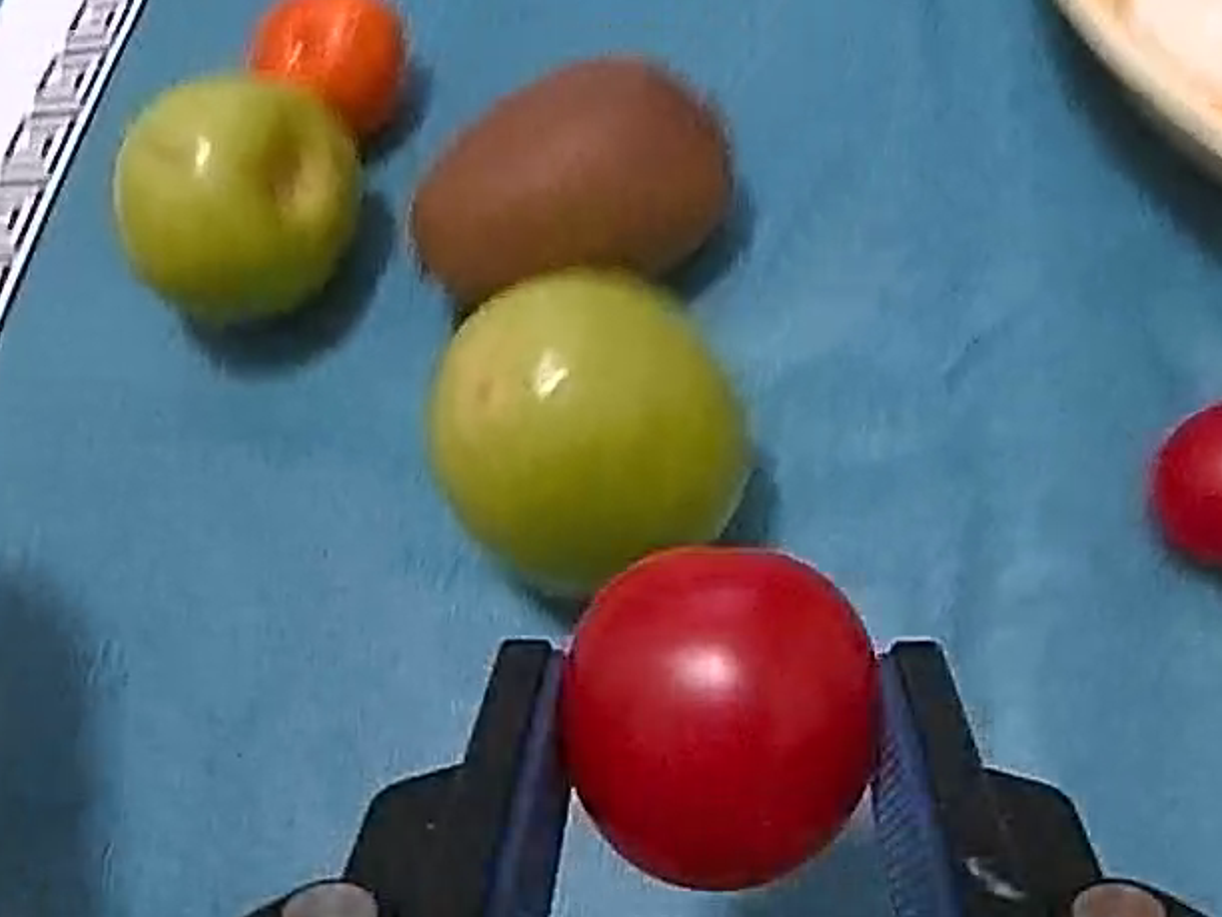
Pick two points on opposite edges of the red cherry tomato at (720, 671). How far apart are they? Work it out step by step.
Real size ≈ 3.2 cm
Opposite edges: (712, 887), (726, 550)
Size in the image = √((726 − 712)² + (887 − 550)²) = 337 px
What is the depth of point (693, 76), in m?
0.277
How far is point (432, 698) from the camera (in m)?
0.211
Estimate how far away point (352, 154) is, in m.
0.247
